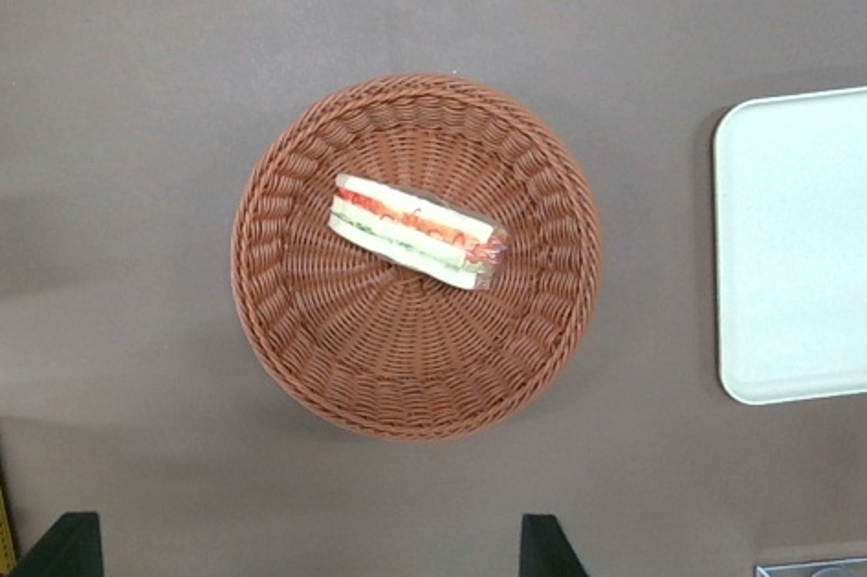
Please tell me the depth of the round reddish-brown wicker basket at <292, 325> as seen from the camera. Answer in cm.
60.4 centimeters

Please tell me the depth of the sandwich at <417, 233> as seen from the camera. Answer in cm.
51.5 centimeters

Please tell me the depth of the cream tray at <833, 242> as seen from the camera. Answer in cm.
61.0 centimeters

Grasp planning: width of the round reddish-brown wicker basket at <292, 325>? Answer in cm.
29.0 centimeters

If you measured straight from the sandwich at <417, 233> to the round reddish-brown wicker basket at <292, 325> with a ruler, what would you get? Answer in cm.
15.1 centimeters

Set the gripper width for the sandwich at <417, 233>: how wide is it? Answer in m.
0.052 meters

